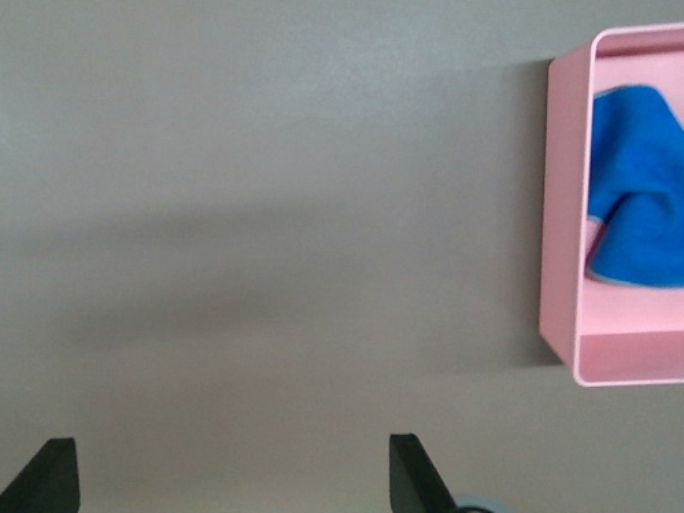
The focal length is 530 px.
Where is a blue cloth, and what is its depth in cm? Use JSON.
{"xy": [646, 165], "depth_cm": 50.3}
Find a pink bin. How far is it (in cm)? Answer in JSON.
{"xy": [618, 336], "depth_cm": 58.8}
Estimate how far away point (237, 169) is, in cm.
58.2
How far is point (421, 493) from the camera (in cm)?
11.6
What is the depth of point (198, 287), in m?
0.62
